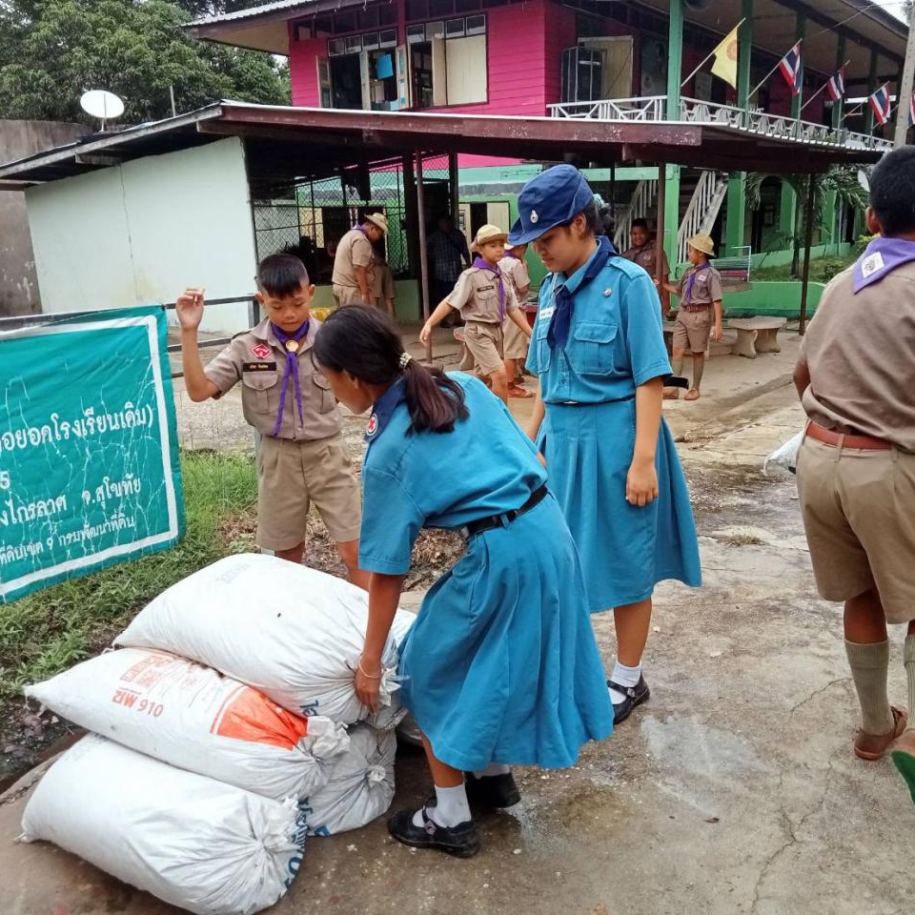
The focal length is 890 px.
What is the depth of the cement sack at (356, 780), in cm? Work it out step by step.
Edge pixels: (391, 730), (327, 836)
Actual size ≈ 31.9 cm
Apparent size = sqrt((391 - 327)^2 + (836 - 730)^2) = 124 px
Distance from the camera = focal length * actual size / apparent size = 890 * 31.9 / 124 = 229.0 cm
